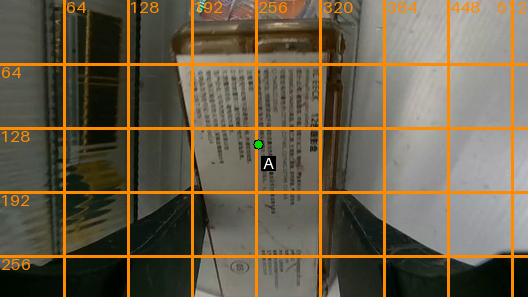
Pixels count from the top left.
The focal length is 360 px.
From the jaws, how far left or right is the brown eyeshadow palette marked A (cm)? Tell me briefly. Roughly 0.3 centimetres to the left.
